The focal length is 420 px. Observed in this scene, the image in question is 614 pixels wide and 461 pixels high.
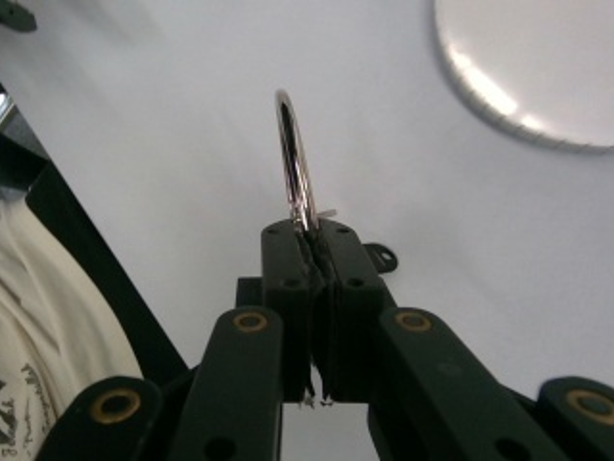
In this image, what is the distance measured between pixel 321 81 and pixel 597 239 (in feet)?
0.571

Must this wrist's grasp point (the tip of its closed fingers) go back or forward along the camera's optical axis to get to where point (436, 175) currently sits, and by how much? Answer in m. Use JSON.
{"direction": "forward", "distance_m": 0.132}

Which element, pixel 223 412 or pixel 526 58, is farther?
pixel 526 58

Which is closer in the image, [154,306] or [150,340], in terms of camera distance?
[154,306]

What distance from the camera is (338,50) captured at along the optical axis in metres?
0.261

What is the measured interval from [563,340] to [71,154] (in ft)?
1.179

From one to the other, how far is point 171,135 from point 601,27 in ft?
0.839

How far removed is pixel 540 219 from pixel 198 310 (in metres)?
0.216

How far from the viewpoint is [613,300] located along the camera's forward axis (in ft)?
0.728

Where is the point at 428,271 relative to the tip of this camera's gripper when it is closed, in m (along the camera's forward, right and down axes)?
(0.133, 0.070, 0.017)

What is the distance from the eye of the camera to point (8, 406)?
32.4cm

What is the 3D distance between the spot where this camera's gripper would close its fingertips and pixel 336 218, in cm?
15.1

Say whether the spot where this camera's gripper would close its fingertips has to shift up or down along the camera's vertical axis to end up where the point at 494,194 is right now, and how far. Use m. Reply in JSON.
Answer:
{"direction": "up", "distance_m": 0.026}

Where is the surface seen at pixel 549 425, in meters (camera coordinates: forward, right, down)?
(0.060, 0.033, 0.027)

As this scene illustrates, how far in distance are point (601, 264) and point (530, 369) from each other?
0.065 metres

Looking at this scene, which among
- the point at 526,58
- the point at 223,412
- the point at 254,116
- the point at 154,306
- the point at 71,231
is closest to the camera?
the point at 223,412

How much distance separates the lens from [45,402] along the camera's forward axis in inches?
13.48

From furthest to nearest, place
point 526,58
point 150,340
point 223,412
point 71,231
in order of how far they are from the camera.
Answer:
1. point 71,231
2. point 150,340
3. point 526,58
4. point 223,412

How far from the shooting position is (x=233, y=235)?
28.2cm

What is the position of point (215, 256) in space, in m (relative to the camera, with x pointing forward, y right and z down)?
(0.285, -0.064, 0.018)

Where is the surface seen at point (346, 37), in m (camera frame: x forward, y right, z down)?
(0.260, 0.024, -0.119)

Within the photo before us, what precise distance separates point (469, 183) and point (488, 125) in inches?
1.29

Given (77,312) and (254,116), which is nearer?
(254,116)

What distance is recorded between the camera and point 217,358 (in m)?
0.063

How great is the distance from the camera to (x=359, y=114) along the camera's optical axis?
0.258 metres

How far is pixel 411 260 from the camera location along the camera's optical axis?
24.9 centimetres

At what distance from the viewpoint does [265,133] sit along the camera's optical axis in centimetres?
27.5
